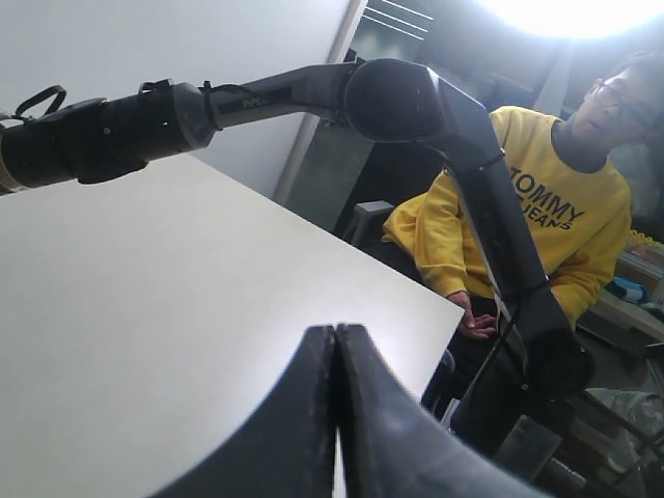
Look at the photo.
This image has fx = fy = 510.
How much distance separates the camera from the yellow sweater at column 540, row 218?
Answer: Roughly 1200 mm from the viewpoint.
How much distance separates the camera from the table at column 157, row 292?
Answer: Roughly 580 mm from the viewpoint.
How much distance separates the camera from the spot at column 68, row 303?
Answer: Roughly 500 mm from the viewpoint.
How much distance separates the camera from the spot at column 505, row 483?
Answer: Roughly 60 mm from the viewpoint.
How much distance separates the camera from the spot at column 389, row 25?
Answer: Roughly 1762 mm from the viewpoint.
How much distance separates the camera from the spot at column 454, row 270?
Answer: Roughly 1110 mm from the viewpoint.
